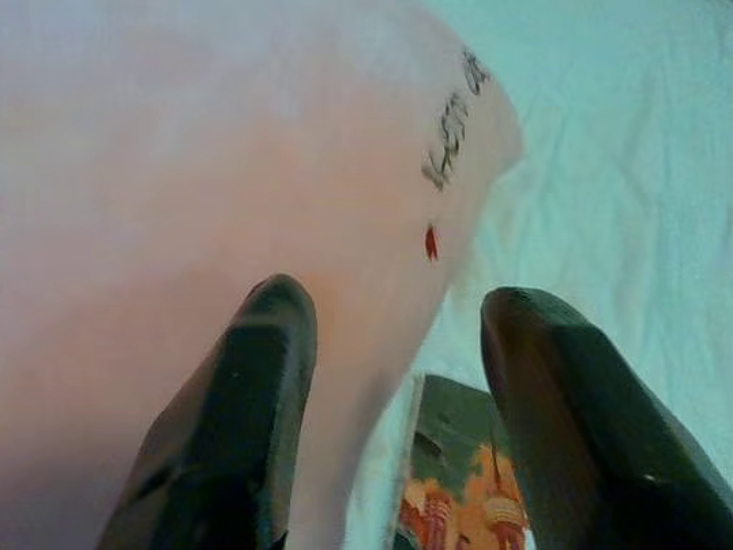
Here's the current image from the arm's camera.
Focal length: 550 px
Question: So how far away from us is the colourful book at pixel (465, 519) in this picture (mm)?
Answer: ~258 millimeters

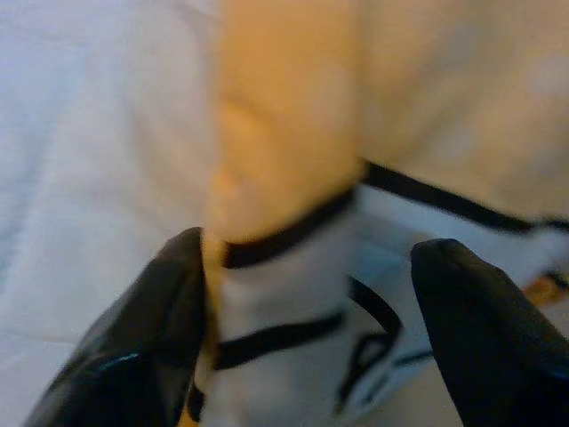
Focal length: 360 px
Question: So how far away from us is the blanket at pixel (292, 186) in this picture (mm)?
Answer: ~73 millimeters

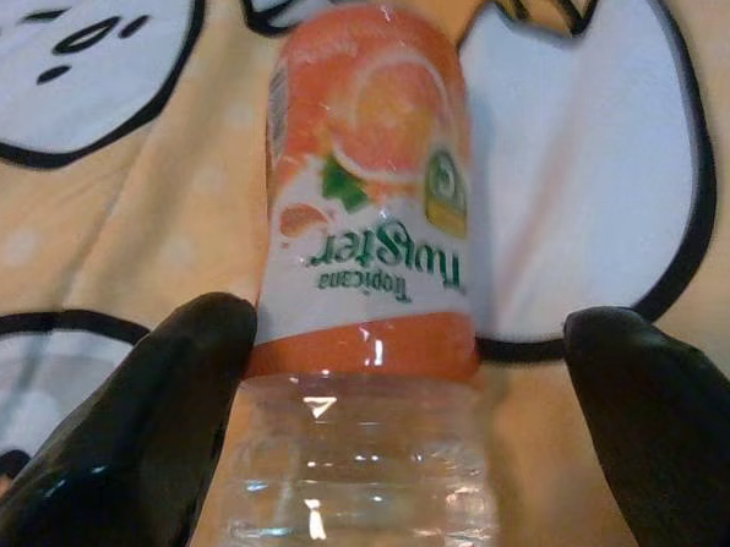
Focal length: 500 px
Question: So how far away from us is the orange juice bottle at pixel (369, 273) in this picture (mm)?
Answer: ~97 millimeters

